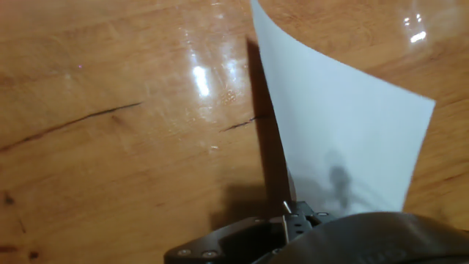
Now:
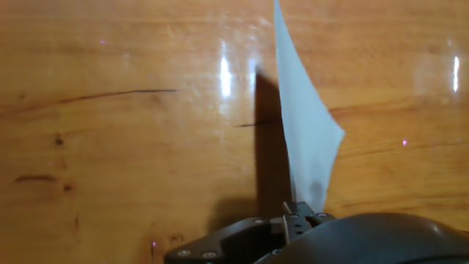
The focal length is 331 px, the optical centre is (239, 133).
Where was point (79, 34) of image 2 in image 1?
[2, 62]
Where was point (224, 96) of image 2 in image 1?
[201, 96]
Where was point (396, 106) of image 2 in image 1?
[411, 60]
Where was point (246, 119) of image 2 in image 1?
[235, 118]
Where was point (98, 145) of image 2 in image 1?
[58, 194]
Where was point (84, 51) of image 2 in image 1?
[13, 82]
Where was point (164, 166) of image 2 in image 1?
[147, 199]
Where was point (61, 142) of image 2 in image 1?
[11, 201]
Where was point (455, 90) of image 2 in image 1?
out of view
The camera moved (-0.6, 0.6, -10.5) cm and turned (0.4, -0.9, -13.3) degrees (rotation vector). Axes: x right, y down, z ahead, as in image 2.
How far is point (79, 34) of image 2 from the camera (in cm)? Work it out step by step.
Match in image 1: (2, 62)
Lens distortion: small
Without the rotation = (2, 62) rotated by (-0.4, 0.9, 13.3) degrees = (32, 14)
Shift in x = 32 − 79 = -47 px
Pixels from centre = 32 − 239 = -207 px
Depth = (focal length × move right − pixels from centre × move ahead) / shift = (331 × (-0.6) − (-207) × (-10.5)) / (-47) = (-198.6 − 2173.5) / (-47) = -2372.1 / (-47) = 50.5 cm
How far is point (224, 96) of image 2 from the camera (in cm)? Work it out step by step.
Match in image 1: (201, 96)
Lens distortion: small
Without the rotation = (201, 96) rotated by (-0.4, 0.9, 13.3) degrees = (215, 91)
Shift in x = 215 − 224 = -9 px, too small to triangulate
Depth by eye ≈ 51.5 cm
